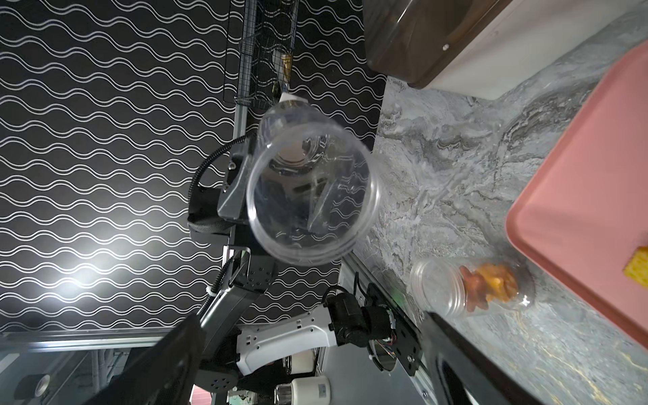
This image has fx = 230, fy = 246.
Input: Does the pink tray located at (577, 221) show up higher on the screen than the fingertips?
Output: yes
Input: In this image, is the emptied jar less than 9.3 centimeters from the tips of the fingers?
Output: no
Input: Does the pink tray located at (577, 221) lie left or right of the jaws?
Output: right
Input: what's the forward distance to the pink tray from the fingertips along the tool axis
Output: 14.5 centimeters
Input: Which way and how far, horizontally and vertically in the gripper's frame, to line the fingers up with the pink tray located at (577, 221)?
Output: right by 27.8 centimeters and down by 4.0 centimeters
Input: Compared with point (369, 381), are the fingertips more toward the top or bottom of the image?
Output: top
